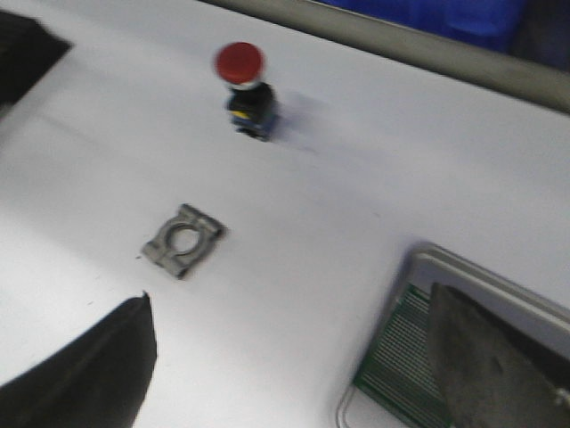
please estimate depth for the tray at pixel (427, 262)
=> 320 mm.
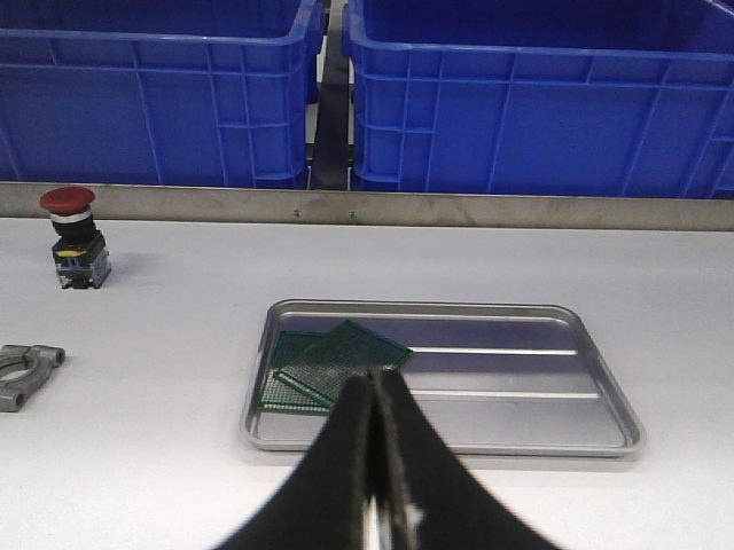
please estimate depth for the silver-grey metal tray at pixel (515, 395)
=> 371 mm.
